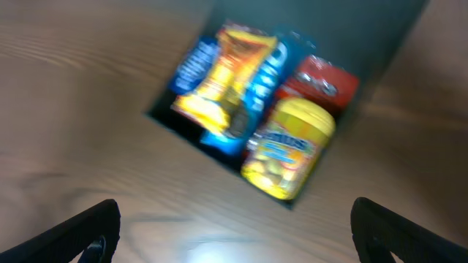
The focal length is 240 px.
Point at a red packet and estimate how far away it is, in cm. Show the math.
Position in the image: (320, 82)
Endpoints: (290, 76), (352, 97)
Span in the image = sqrt((352 - 290)**2 + (97 - 76)**2) = 65 px
Real span ~ 8.1 cm
Distance from the camera = focal length * real span / span in the image = 240 * 8.1 / 65 = 29.9 cm
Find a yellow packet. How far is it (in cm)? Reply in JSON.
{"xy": [246, 47], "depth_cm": 28.4}
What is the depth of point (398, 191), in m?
0.262
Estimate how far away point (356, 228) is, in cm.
9.1
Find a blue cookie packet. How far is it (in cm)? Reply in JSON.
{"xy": [194, 69], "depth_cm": 27.8}
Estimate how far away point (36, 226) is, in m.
0.362
